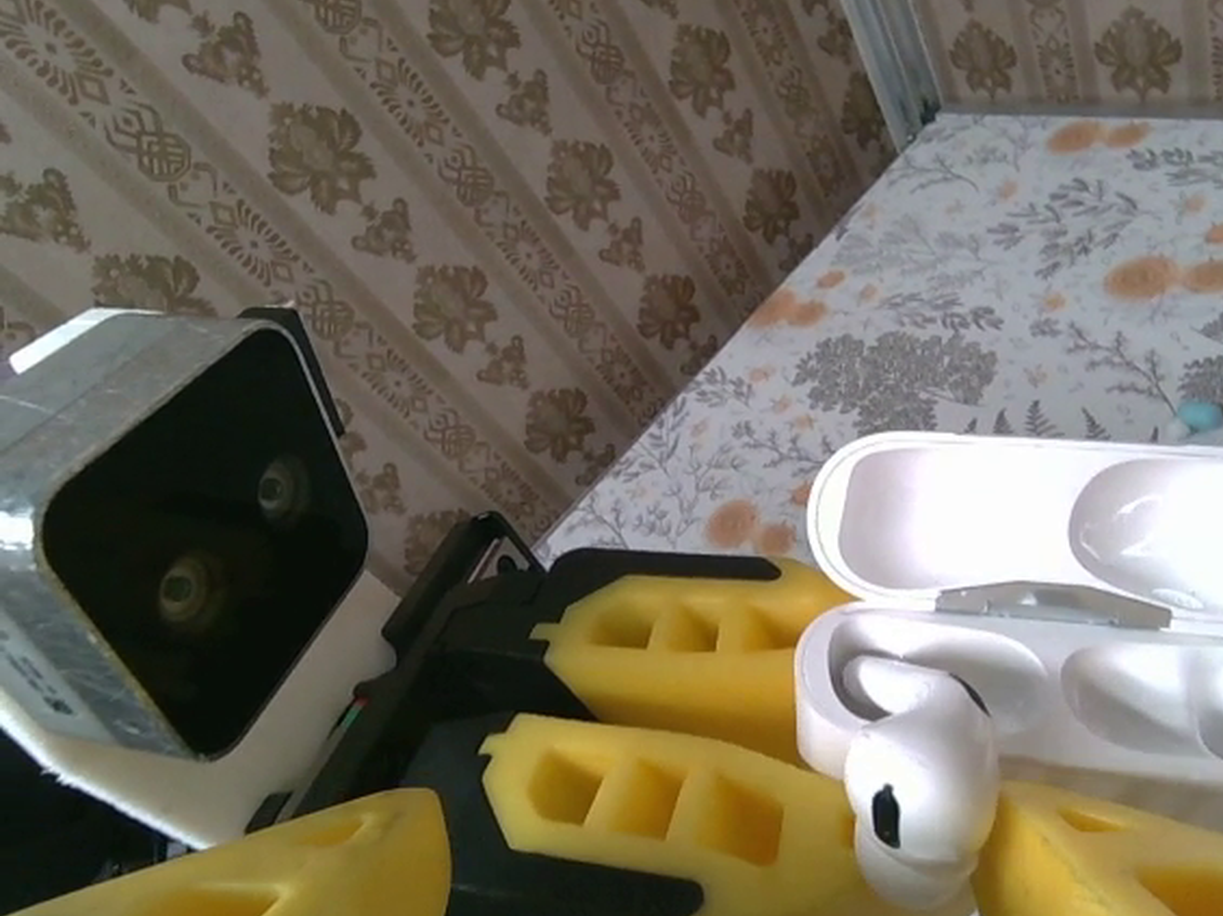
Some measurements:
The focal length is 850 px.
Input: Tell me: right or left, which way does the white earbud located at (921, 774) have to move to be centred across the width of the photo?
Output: Left.
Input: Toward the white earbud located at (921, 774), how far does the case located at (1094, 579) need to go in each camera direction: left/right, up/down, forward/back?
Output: 26 mm to the left, 17 mm down and 20 mm back.
